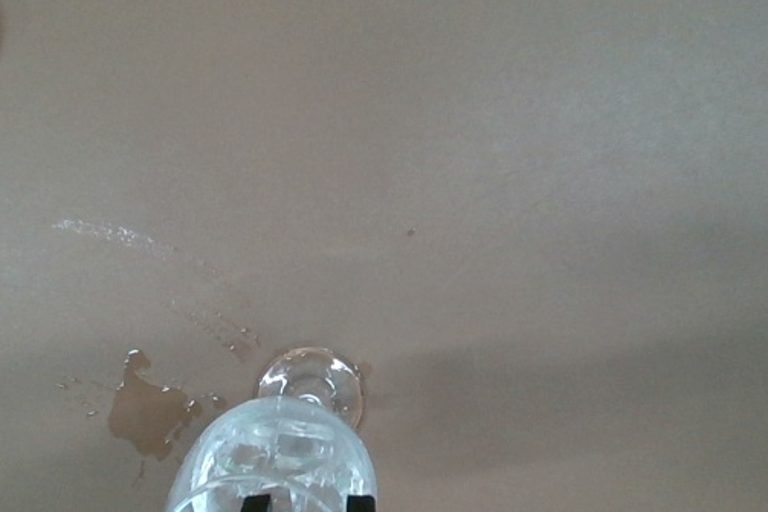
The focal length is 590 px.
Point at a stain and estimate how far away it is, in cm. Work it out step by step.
Location: (153, 416)
Opposite edges: (119, 387), (178, 433)
Size in pixels = sqrt((178 - 119)^2 + (433 - 387)^2) = 75 px
True size ≈ 4.7 cm
Distance from the camera = focal length * true size / size in pixels = 590 * 4.7 / 75 = 37.0 cm
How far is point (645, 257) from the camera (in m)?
0.35
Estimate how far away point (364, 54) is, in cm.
34.6
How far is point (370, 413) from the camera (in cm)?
37.2
